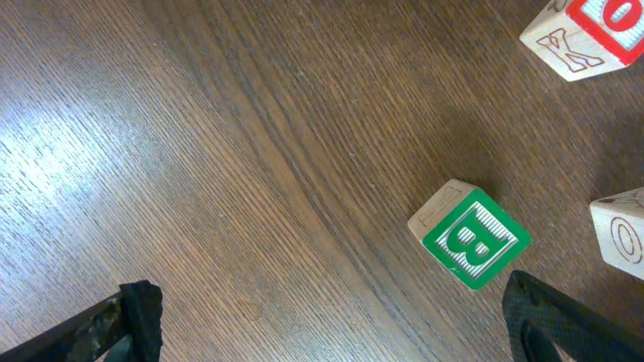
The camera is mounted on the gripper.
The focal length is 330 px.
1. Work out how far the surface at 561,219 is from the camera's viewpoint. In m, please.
About 0.153 m
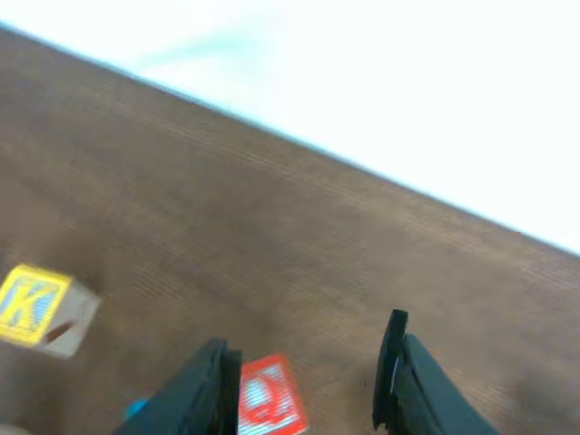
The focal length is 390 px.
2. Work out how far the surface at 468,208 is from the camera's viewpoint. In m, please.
About 0.222 m
